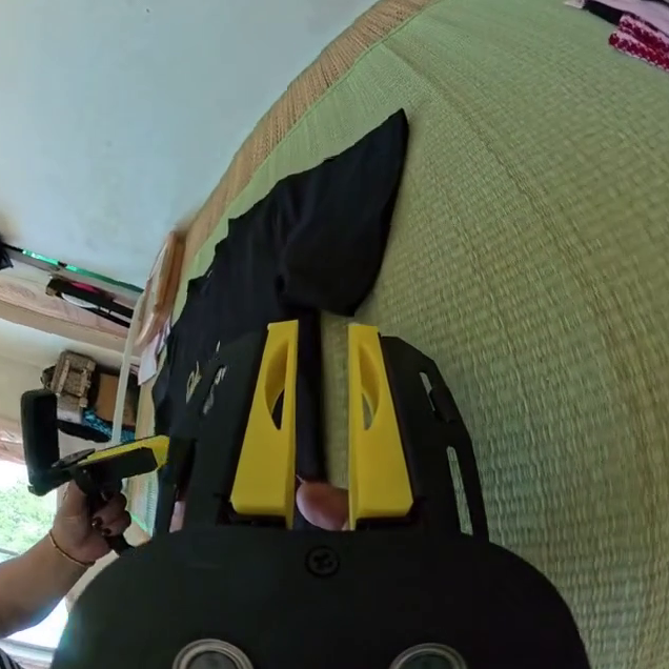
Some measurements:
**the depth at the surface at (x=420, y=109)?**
28.8 cm.

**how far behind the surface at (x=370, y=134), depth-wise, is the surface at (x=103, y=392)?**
220.8 cm.

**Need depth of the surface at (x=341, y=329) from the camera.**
30.4 cm.

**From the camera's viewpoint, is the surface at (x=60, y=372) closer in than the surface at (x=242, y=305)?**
No.

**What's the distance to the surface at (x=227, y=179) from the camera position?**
94.3 cm.

